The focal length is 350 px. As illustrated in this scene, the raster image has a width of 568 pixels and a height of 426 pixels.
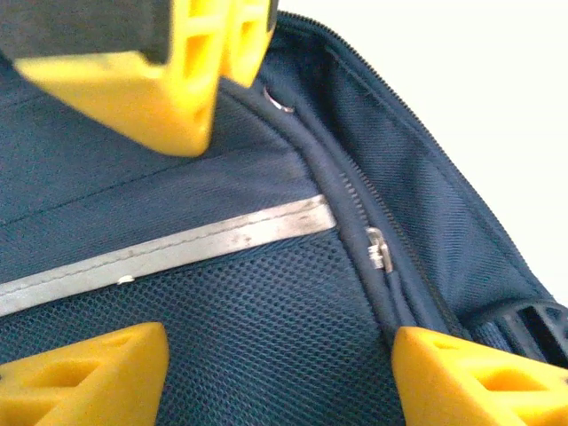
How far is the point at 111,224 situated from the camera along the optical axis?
10.6 centimetres

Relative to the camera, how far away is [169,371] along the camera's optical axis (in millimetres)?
98

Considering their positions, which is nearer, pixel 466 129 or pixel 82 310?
pixel 82 310

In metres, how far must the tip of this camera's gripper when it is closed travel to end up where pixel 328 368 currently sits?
0.015

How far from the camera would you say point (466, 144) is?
0.542ft

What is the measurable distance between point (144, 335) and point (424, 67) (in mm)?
174

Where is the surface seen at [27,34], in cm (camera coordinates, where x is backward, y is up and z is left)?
(-5.8, 3.1, 4.2)

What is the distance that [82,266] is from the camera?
10.5cm

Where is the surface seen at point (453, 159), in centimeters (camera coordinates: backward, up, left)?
(-16.5, 2.7, -8.3)

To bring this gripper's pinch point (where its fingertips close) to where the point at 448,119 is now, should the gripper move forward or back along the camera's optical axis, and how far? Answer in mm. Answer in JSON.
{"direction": "forward", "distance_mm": 75}

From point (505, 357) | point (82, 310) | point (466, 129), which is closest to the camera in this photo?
point (505, 357)

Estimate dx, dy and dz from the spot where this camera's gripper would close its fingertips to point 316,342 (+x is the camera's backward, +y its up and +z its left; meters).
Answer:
(-0.001, 0.000, -0.010)

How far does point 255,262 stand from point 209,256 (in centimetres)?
1.3

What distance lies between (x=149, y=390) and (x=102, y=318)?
31 mm

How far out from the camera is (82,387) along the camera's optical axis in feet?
0.201

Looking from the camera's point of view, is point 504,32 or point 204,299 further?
point 504,32

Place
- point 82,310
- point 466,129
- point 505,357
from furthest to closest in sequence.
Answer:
point 466,129
point 82,310
point 505,357

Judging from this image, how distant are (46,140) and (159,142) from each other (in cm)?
5.4

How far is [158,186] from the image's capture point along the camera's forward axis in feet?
0.351

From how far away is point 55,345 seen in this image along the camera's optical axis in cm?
10.3

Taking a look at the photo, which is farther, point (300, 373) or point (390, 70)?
point (390, 70)

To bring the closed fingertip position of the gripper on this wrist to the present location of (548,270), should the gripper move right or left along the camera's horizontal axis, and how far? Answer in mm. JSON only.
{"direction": "right", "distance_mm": 117}

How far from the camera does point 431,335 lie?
0.083 meters

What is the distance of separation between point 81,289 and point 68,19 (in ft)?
0.253

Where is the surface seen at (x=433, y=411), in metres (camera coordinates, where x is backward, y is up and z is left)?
(-0.073, -0.041, -0.033)

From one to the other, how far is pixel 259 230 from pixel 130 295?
0.043m

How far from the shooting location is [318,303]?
95 millimetres
